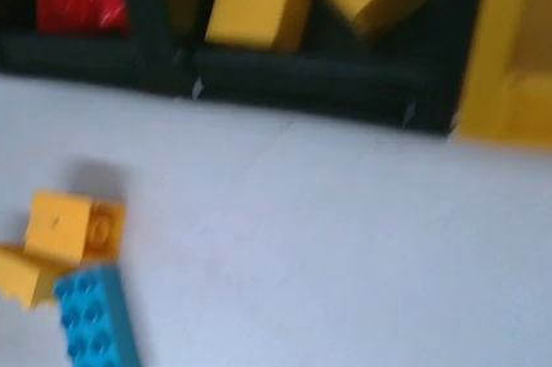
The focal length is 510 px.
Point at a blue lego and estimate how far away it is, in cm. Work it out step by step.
Pixel: (102, 350)
Endpoints: (67, 335), (130, 320)
Size in pixels = √((130 - 67)² + (335 - 320)²) = 65 px
True size ≈ 3.4 cm
Depth = focal length · true size / size in pixels = 510 · 3.4 / 65 = 26.7 cm
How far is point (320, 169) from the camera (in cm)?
23.4
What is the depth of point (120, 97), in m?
0.282
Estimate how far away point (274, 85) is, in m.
0.204
